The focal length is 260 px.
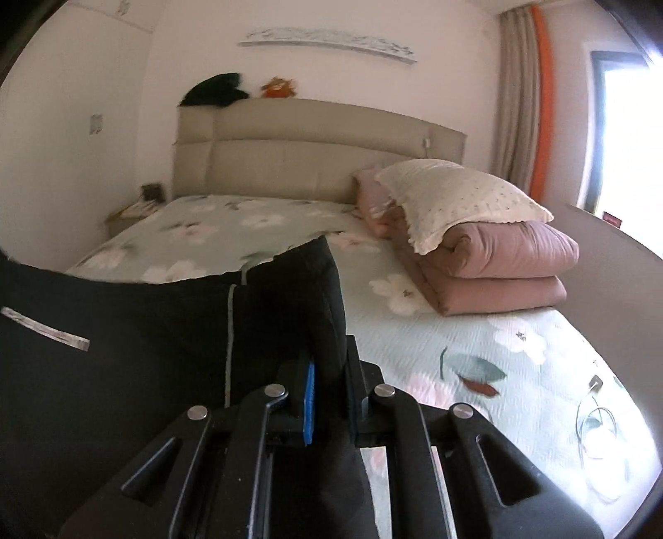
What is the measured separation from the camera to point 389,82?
1.390 meters

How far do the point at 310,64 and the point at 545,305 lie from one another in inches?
75.96

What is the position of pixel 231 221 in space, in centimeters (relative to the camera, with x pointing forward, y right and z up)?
(101.5, -42.8, 23.3)

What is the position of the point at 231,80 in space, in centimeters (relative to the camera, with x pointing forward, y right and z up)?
(123.0, -66.7, 130.2)

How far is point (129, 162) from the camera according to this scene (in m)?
1.375

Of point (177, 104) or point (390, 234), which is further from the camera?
point (177, 104)

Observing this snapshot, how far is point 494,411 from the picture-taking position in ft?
1.103

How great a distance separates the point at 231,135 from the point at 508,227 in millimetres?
1549

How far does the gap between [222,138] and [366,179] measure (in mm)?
948

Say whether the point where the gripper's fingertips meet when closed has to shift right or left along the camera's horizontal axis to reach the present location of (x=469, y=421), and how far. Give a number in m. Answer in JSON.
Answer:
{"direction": "right", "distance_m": 0.037}

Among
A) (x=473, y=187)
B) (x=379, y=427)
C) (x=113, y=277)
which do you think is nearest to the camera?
(x=379, y=427)

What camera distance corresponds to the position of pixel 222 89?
1.191 m

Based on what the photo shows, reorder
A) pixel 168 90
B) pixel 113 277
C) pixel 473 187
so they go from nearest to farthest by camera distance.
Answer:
pixel 113 277, pixel 473 187, pixel 168 90

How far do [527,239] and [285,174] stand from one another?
1.326m

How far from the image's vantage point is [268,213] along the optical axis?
3.854ft

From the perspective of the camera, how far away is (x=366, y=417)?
6.6 cm

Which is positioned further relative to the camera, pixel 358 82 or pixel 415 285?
pixel 358 82

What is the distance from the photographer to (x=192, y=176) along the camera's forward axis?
4.532ft

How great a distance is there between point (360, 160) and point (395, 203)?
0.656 meters

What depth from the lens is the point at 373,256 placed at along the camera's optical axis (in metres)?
0.890

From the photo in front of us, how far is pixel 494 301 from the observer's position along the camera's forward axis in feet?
2.082

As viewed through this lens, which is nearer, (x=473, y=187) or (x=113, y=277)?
(x=113, y=277)

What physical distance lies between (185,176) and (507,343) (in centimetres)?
184.0

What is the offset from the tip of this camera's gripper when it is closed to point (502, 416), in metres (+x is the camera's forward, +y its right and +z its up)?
(0.194, 0.303, -0.215)

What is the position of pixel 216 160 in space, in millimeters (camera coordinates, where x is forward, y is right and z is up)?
(1367, -722, 722)

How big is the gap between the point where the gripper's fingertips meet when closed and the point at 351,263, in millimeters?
685

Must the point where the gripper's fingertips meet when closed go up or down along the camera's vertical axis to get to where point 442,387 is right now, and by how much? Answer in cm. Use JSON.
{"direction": "down", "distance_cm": 16.3}
